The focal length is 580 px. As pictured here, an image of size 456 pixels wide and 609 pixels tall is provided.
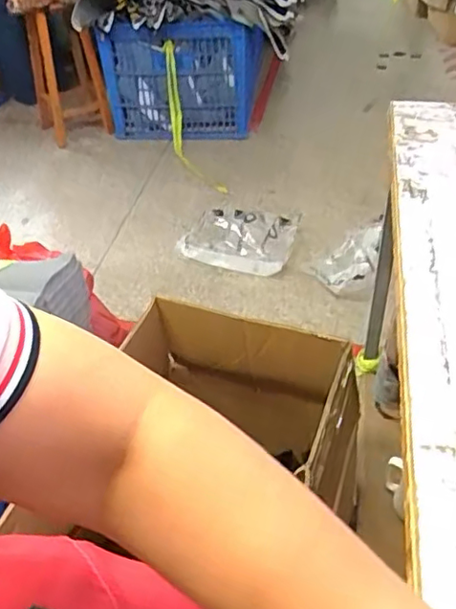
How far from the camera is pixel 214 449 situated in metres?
0.28

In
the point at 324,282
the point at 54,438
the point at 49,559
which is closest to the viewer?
the point at 54,438

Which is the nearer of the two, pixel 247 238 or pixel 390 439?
pixel 390 439

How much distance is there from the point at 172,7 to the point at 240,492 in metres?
2.08

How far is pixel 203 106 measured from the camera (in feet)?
7.56

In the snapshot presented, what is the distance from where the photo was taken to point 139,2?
1.98 metres

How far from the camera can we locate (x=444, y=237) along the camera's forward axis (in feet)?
2.15

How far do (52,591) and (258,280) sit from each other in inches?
55.73

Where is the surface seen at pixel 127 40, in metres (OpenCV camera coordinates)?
(-0.370, -0.971, 2.127)

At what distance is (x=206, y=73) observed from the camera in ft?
7.37

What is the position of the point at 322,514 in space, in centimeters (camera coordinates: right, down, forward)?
(4.6, 10.2, 28.4)

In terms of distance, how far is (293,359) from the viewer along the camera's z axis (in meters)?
0.94

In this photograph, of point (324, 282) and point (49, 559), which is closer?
point (49, 559)

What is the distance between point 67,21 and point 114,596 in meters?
2.19

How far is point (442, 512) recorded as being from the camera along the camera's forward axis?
1.338 feet

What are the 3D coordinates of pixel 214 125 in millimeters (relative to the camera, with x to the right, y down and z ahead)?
(-55, -729, 2366)

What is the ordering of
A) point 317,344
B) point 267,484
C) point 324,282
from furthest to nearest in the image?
point 324,282 → point 317,344 → point 267,484

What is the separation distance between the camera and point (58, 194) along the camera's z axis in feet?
7.14

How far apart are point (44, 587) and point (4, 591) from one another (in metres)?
0.03

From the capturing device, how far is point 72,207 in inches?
84.46

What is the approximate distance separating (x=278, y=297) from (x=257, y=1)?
4.123 ft

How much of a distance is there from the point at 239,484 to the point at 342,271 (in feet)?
4.73

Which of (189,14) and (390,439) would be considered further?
(189,14)
